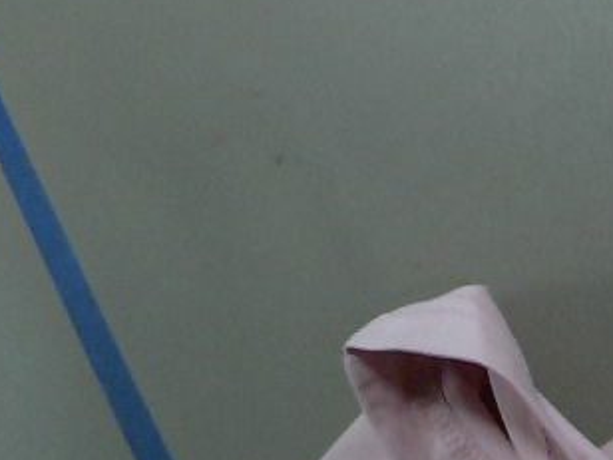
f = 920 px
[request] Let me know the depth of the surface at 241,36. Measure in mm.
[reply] About 274 mm
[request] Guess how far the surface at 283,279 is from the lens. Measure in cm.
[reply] About 26 cm
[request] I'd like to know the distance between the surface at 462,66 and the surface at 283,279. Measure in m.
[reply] About 0.08 m
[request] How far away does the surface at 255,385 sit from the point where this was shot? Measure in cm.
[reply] About 26 cm
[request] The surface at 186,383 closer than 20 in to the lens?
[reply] Yes
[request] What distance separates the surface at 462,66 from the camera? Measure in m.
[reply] About 0.24 m
